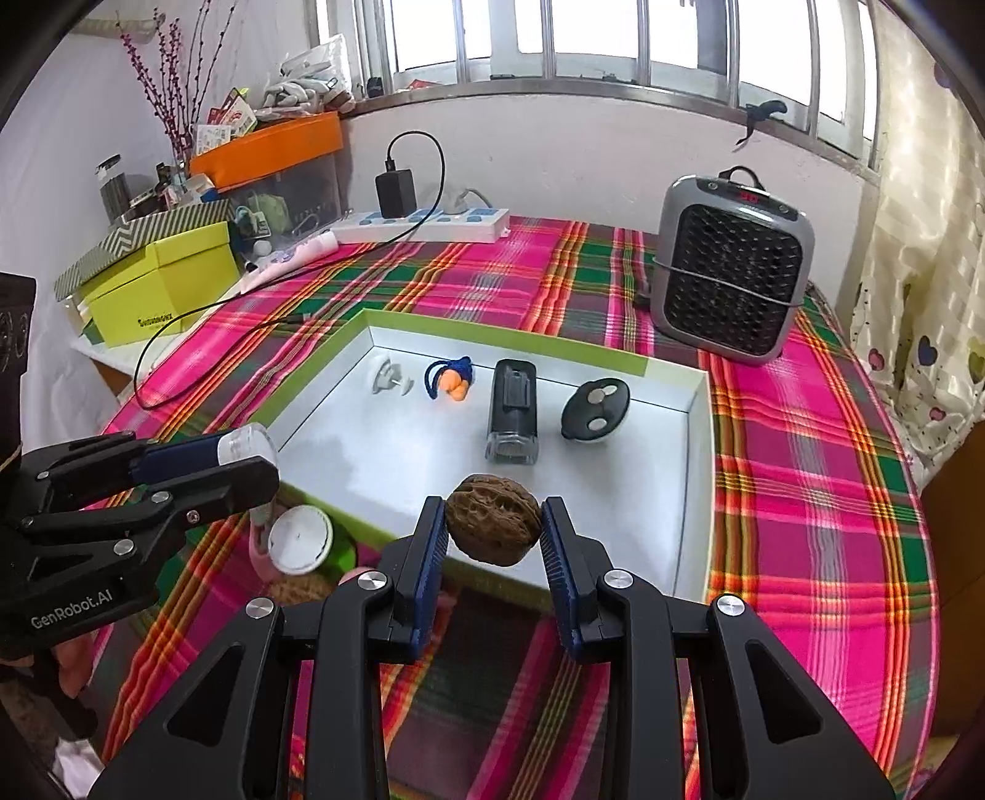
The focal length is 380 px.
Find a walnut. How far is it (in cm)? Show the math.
Position in the image: (490, 515)
Endpoints: (456, 488), (529, 549)
Size in pixels = √((529 − 456)² + (549 − 488)²) = 95 px
True size ≈ 2.8 cm
Distance = focal length × true size ÷ size in pixels = 380 × 2.8 ÷ 95 = 11.2 cm
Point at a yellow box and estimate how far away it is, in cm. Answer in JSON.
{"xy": [179, 273], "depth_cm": 33.6}
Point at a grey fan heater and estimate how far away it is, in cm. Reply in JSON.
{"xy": [733, 248], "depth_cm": 19.8}
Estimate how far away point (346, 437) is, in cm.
22.3
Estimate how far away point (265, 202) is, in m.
0.464
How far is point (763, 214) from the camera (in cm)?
17.3
